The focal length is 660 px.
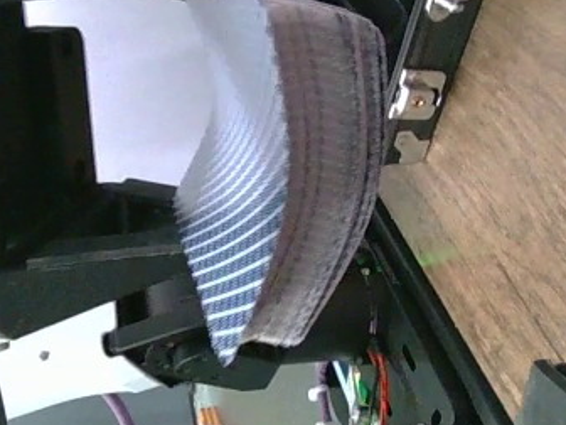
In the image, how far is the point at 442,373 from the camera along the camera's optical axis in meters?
0.331

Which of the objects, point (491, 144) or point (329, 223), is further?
point (491, 144)

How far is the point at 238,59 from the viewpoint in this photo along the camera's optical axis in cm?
11.5

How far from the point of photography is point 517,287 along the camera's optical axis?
0.947 ft

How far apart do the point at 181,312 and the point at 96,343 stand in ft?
0.154

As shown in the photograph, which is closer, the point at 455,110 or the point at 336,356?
the point at 455,110

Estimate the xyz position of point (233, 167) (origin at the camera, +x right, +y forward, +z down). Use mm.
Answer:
(-10, 124, -9)

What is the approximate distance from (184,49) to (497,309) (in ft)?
1.281

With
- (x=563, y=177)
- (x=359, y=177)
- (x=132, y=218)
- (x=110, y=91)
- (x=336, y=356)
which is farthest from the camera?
(x=110, y=91)

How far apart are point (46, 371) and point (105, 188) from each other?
17.2 cm

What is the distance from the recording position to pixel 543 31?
26.8 cm

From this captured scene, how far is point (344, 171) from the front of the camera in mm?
109

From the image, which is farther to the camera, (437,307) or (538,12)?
(437,307)

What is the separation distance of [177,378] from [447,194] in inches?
6.65

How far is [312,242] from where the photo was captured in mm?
112

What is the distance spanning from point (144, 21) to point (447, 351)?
0.383 metres

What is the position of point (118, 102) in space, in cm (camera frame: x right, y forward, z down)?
(-15.4, 60.3, -10.4)

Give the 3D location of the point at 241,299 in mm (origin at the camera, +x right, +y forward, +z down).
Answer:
(-7, 117, 15)

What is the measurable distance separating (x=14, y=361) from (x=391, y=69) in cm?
24.2

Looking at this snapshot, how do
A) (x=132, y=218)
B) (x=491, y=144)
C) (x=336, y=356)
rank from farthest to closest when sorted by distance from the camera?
(x=336, y=356)
(x=491, y=144)
(x=132, y=218)

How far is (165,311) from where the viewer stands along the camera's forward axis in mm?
325

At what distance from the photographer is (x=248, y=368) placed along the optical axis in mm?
344

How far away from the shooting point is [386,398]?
1.223 feet
